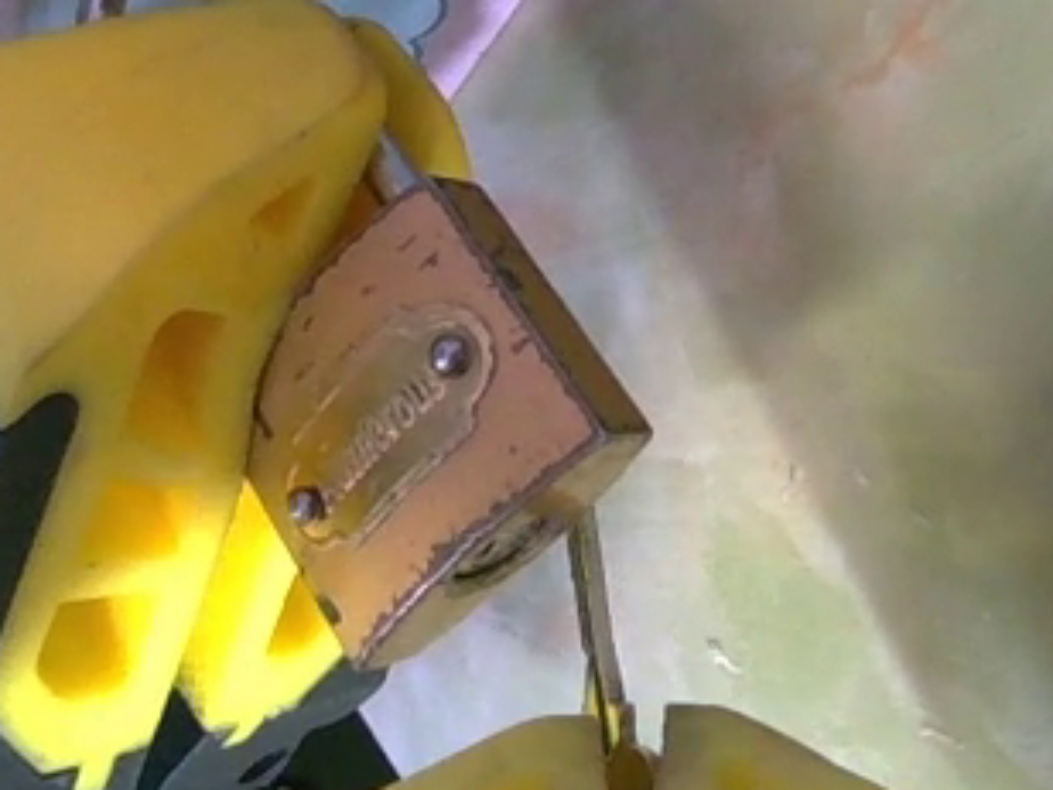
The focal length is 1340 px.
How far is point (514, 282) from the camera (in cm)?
10.1
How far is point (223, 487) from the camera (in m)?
0.11
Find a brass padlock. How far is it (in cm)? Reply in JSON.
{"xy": [442, 422], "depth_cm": 10.0}
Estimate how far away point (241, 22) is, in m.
0.11
